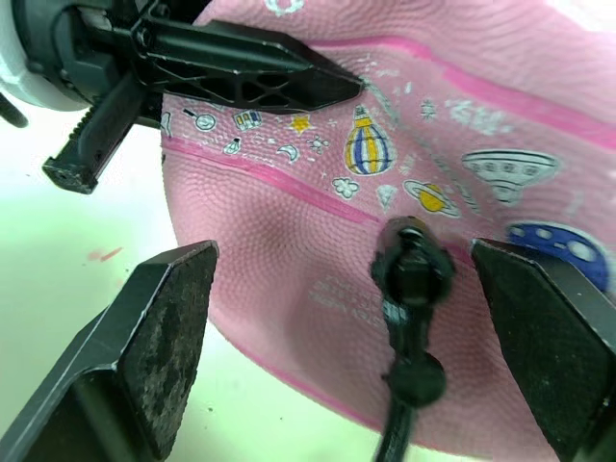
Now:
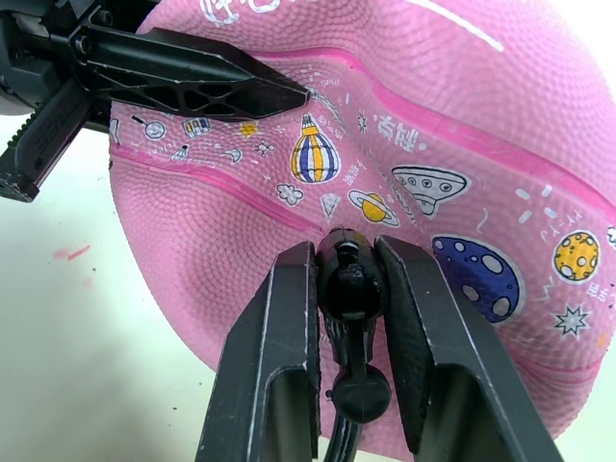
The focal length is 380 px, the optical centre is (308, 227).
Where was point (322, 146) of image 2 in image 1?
[376, 137]
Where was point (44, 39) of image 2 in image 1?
[107, 33]
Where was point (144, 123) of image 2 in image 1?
[195, 116]
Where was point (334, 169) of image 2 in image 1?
[389, 160]
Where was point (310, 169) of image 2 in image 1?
[364, 161]
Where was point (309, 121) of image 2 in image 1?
[362, 113]
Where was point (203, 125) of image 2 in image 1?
[254, 118]
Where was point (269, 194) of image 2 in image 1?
[326, 190]
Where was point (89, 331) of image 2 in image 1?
hidden
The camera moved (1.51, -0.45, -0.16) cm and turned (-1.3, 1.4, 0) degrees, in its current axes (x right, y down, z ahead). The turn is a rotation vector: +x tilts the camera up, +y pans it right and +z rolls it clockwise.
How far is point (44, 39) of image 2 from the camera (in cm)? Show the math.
In image 1: (107, 33)
Lens distortion: small
Without the rotation = (107, 33) rotated by (1.3, -1.4, 0) degrees = (92, 19)
Shift in x = 92 - 44 = 48 px
Pixels from centre = 92 - 308 = -216 px
Depth = (focal length * move right - pixels from centre * move ahead) / shift = (380 * 1.51 - (-216) * (-0.16)) / 48 = (573.8 - 34.56) / 48 = 539.24 / 48 = 11.2 cm
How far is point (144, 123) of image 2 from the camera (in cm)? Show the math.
In image 1: (195, 116)
Lens distortion: small
Without the rotation = (195, 116) rotated by (1.3, -1.4, 0) degrees = (184, 106)
Shift in x = 184 - 144 = 40 px
Pixels from centre = 184 - 308 = -124 px
Depth = (focal length * move right - pixels from centre * move ahead) / shift = (380 * 1.51 - (-124) * (-0.16)) / 40 = (573.8 - 19.84) / 40 = 553.96 / 40 = 13.8 cm
